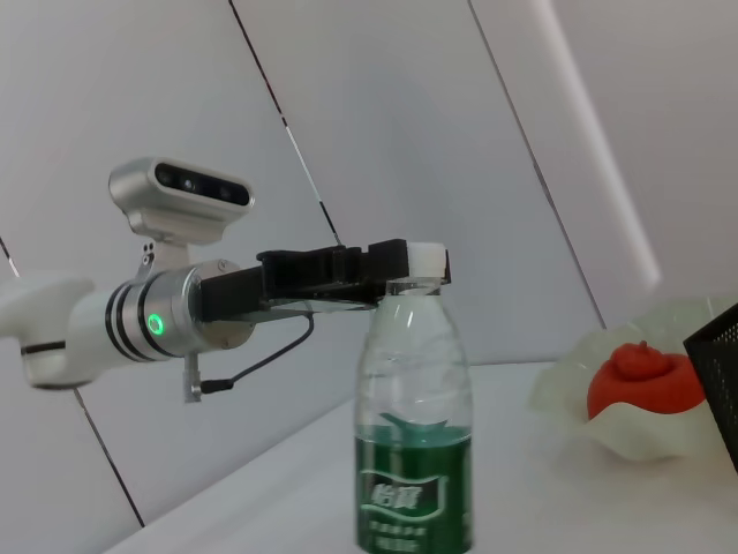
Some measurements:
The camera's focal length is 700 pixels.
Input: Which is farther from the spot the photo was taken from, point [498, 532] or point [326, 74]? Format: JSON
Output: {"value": "point [326, 74]"}
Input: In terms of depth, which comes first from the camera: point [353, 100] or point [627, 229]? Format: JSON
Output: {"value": "point [627, 229]"}
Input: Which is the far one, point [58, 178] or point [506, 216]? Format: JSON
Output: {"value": "point [58, 178]"}
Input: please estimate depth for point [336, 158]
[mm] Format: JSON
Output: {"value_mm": 969}
